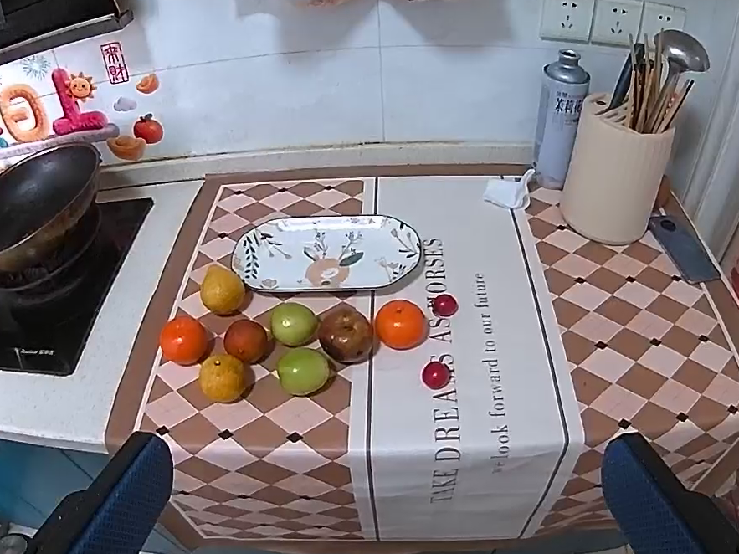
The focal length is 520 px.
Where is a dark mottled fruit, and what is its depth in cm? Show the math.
Pixel: (346, 335)
Endpoints: (332, 307), (360, 362)
Span in pixels = sqrt((360 - 332)**2 + (362 - 307)**2) = 62 px
Real span ~ 7.4 cm
Depth = focal length * real span / span in pixels = 520 * 7.4 / 62 = 62.1 cm
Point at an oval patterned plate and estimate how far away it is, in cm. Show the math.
Pixel: (326, 259)
Endpoints: (230, 259), (425, 251)
Span in pixels = sqrt((425 - 230)**2 + (259 - 251)**2) = 195 px
Real span ~ 28.8 cm
Depth = focal length * real span / span in pixels = 520 * 28.8 / 195 = 76.8 cm
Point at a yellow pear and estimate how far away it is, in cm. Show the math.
Pixel: (222, 289)
Endpoints: (201, 281), (247, 304)
Span in pixels = sqrt((247 - 201)**2 + (304 - 281)**2) = 51 px
Real span ~ 7.0 cm
Depth = focal length * real span / span in pixels = 520 * 7.0 / 51 = 71.4 cm
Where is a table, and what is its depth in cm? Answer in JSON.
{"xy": [122, 269], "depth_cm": 77.4}
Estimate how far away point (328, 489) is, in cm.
59.7
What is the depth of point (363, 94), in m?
0.846
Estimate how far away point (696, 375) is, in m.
0.591
